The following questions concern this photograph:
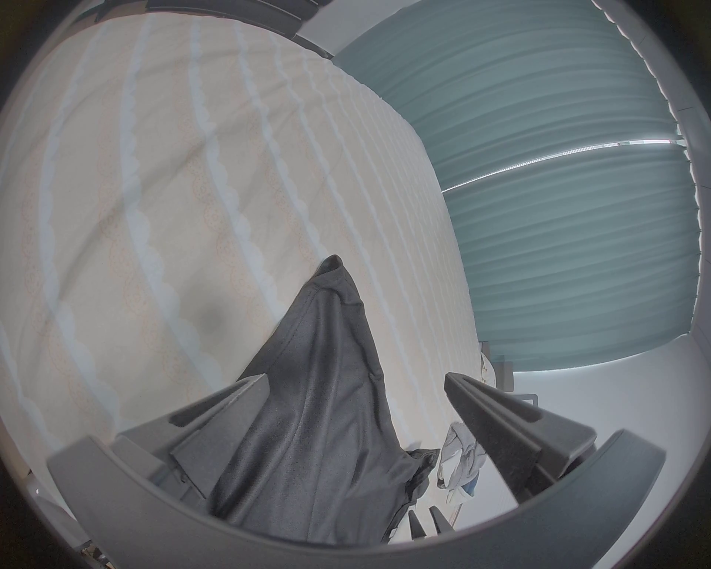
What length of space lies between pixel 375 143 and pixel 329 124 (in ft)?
0.559

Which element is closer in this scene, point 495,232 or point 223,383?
point 223,383

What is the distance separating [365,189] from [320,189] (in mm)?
117

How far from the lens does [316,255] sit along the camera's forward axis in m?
0.210

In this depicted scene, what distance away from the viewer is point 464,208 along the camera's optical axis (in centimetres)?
120.2

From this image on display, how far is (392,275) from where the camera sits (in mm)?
333

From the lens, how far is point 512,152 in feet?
2.830

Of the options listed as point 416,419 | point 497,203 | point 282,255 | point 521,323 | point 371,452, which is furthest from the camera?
point 521,323

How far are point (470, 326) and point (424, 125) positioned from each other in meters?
1.392

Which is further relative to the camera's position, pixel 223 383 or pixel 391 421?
pixel 391 421

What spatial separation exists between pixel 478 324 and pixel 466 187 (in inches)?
43.60

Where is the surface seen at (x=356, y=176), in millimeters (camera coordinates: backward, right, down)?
(-299, 3, -181)

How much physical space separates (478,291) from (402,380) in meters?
1.394

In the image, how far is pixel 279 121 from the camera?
18.6cm

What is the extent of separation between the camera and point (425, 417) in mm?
367

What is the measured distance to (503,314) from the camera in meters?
1.306

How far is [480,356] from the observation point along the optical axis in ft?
3.735

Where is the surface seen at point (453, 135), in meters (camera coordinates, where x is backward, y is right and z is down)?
(-1.020, 0.681, -1.022)

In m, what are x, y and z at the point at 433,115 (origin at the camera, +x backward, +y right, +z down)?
(-1.025, 0.555, -1.188)

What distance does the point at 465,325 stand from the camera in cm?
83.2

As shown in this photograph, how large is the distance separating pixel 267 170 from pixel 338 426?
0.923 ft

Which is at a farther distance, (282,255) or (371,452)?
(371,452)

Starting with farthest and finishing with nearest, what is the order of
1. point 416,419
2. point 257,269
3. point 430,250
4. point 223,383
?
1. point 430,250
2. point 416,419
3. point 257,269
4. point 223,383
